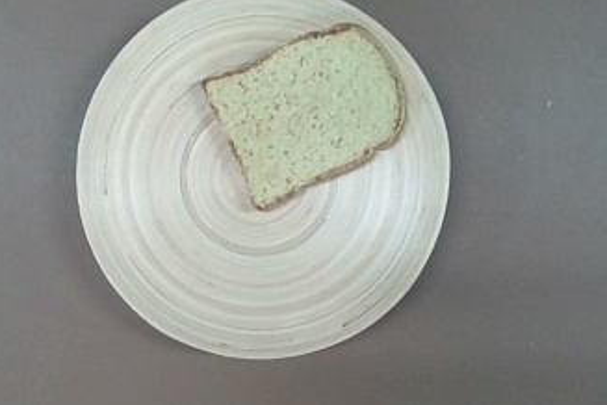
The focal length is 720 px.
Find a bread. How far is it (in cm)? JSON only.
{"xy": [310, 110], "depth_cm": 57.6}
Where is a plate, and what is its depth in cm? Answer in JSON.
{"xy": [236, 281], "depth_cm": 61.9}
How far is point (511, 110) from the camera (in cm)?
61.0
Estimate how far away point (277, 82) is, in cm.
57.3
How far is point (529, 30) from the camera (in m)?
0.599
